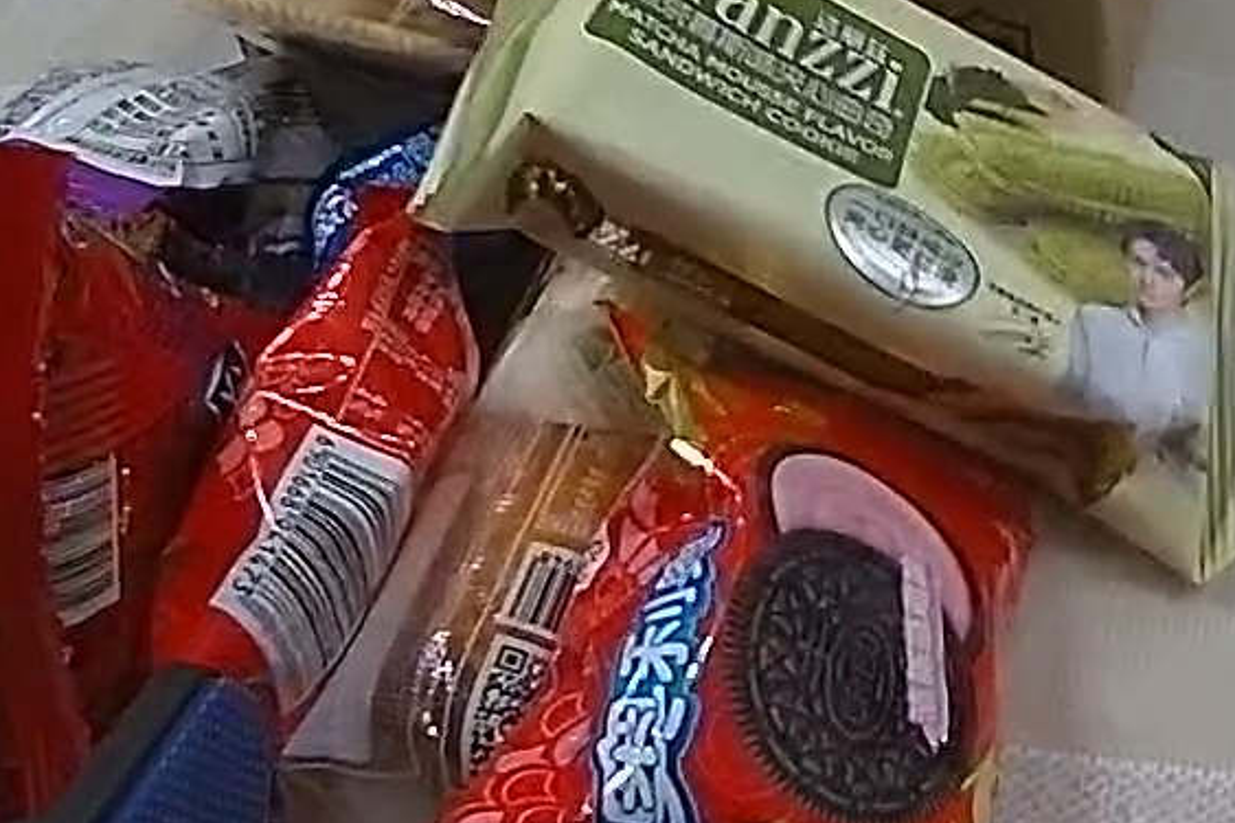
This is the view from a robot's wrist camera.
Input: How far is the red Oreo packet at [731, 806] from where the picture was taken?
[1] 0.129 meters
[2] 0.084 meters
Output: 1
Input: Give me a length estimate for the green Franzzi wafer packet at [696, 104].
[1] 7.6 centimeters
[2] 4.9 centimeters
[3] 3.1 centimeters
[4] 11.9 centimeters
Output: 4
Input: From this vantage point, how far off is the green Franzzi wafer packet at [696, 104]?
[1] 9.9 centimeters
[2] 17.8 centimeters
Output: 2
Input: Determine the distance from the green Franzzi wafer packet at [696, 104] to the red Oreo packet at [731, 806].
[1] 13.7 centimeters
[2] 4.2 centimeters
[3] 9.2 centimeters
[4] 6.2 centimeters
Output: 3
